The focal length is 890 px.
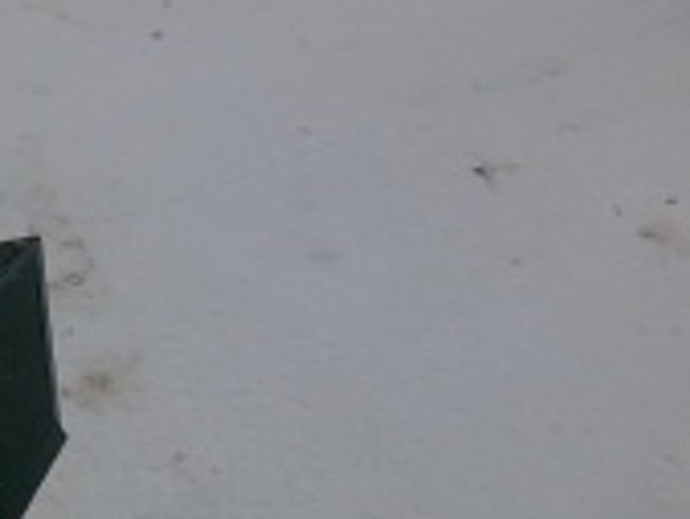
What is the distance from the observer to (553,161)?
0.261 metres

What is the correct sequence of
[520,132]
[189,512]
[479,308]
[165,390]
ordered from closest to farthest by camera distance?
1. [189,512]
2. [165,390]
3. [479,308]
4. [520,132]

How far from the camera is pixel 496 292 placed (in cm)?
21.0

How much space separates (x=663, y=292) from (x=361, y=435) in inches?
3.33

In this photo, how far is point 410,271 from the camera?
0.713 feet

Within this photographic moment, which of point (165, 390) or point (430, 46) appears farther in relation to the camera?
point (430, 46)

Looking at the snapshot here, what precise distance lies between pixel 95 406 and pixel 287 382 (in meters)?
0.040

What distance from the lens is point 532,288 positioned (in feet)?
0.696

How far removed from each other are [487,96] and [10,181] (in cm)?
15.4

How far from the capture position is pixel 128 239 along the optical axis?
0.229 metres

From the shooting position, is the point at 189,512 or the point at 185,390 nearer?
the point at 189,512

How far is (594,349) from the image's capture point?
194mm

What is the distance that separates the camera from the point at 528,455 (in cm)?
17.0

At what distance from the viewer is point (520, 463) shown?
0.550 ft

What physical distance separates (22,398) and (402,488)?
0.281 feet

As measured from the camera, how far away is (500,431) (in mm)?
175

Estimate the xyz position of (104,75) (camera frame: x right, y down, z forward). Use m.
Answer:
(-0.086, -0.065, 0.314)

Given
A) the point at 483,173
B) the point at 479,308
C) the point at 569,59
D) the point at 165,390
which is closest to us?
the point at 165,390

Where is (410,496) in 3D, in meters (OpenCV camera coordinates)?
(0.012, 0.043, 0.162)

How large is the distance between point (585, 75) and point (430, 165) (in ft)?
0.279

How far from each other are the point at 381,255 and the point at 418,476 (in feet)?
0.233

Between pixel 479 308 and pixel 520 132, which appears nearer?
pixel 479 308

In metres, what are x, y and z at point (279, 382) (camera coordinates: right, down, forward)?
(-0.014, 0.026, 0.186)
